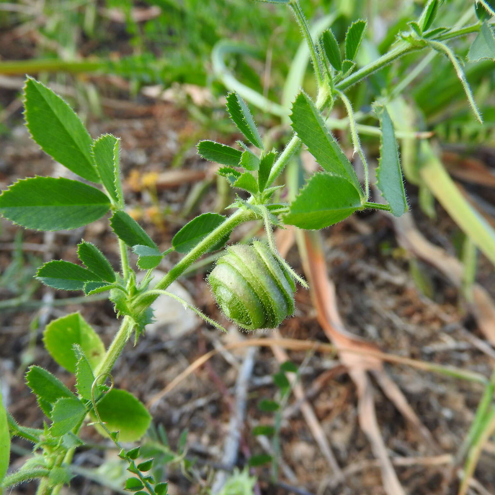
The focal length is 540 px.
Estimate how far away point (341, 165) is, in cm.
7.5
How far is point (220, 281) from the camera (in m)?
0.076
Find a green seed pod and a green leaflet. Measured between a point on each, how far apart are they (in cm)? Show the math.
Green seed pod: pixel (253, 286), depth: about 7.5 cm
Green leaflet: pixel (51, 203), depth: about 8.6 cm
Offset in the image plane: about 3.4 cm
Depth offset = 8.6 - 7.5 = 1.1 cm
Straight-line distance = sqrt(offset in the image plane^2 + depth offset^2) = sqrt(3.4^2 + 1.1^2) = 3.6 cm
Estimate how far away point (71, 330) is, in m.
0.100
